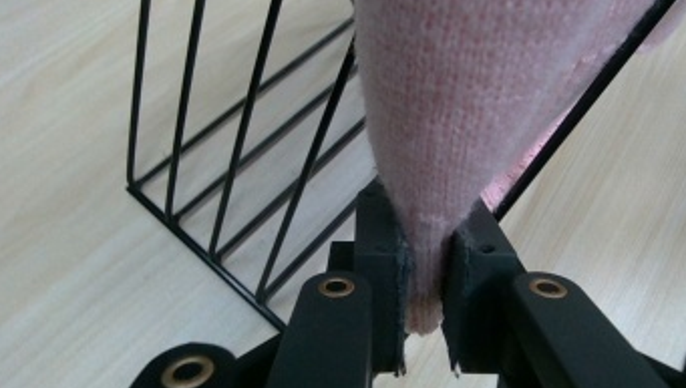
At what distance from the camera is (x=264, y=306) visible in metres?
0.21

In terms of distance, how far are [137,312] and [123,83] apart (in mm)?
145

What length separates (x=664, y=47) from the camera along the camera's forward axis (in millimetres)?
318

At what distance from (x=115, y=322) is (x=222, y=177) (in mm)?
87

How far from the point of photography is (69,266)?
0.22 m

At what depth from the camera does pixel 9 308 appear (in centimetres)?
21.3

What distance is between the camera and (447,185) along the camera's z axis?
0.238ft

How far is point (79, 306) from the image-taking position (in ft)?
0.70

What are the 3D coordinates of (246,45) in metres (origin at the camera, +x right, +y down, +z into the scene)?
(-0.064, -0.100, 0.297)

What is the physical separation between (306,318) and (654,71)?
0.35 metres

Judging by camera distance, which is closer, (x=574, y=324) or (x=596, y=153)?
(x=574, y=324)

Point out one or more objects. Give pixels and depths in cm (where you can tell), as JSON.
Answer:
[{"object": "pink knit", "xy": [483, 81], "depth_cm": 5.7}, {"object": "wire stand", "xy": [222, 151]}]

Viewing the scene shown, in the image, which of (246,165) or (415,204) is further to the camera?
(246,165)

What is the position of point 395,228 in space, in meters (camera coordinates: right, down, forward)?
(0.010, 0.007, 0.086)

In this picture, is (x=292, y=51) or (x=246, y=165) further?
(x=292, y=51)

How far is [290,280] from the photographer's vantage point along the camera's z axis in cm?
22.3

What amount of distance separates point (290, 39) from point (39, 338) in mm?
220

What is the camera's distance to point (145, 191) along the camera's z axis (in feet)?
0.80
